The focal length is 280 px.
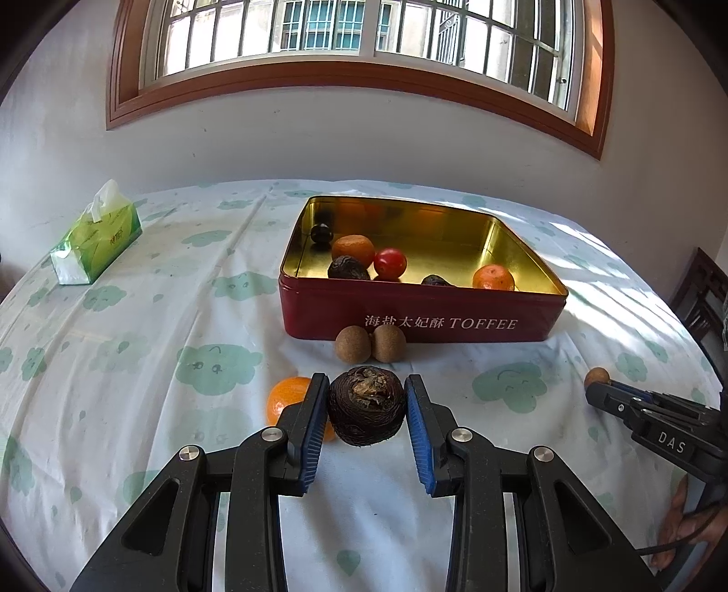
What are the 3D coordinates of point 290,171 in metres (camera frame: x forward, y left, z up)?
(0.619, 0.185, 0.340)

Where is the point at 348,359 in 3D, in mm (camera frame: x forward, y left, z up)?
(176, 11, -32)

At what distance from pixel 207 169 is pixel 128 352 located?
2.035ft

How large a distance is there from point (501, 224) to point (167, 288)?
0.38m

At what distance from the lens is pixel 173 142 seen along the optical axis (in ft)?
1.69

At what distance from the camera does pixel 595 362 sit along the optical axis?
0.20 m

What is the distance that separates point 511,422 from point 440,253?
21.7 centimetres

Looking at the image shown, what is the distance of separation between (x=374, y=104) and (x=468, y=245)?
0.45 metres

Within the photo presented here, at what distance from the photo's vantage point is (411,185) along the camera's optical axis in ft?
1.78

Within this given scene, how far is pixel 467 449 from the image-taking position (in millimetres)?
70

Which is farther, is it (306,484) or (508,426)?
(508,426)

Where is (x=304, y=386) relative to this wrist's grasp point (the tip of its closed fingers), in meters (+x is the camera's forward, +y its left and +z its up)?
(0.007, 0.031, -0.005)

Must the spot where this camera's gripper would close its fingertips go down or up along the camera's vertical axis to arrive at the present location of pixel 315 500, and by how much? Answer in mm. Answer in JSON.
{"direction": "down", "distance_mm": 60}

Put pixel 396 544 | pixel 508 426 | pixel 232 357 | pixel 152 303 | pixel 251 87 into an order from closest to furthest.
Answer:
pixel 396 544 < pixel 508 426 < pixel 232 357 < pixel 152 303 < pixel 251 87

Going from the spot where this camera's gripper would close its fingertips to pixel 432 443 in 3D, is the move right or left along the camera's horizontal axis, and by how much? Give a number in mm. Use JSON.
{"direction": "right", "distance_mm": 20}

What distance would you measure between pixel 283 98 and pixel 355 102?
6.74 inches

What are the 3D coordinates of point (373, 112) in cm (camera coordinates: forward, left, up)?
(54.3, -1.9, 46.2)

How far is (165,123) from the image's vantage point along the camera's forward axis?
18.67 inches

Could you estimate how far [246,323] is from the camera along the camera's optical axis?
0.20 metres

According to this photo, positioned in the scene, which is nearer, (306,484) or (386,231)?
(306,484)

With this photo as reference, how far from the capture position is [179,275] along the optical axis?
24.3cm

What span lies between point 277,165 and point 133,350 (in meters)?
0.59

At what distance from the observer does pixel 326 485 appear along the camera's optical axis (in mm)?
121

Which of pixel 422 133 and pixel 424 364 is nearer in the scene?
pixel 424 364

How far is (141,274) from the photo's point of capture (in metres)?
0.24

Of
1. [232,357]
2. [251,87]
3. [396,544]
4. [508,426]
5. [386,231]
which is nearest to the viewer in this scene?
[396,544]

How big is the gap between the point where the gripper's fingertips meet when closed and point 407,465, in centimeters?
5.4
